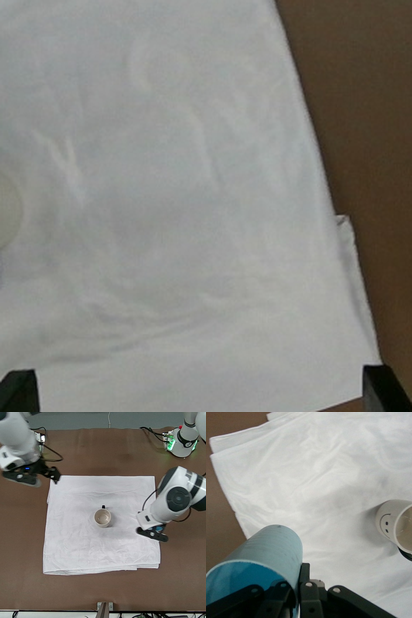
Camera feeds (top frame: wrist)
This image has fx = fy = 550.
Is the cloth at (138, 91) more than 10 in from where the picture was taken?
yes

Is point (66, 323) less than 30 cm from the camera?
no

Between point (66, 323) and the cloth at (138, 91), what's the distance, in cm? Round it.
about 25 cm

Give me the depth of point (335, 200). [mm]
about 546 mm

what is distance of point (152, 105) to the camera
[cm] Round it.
about 53 cm

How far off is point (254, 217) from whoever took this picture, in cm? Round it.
about 54 cm

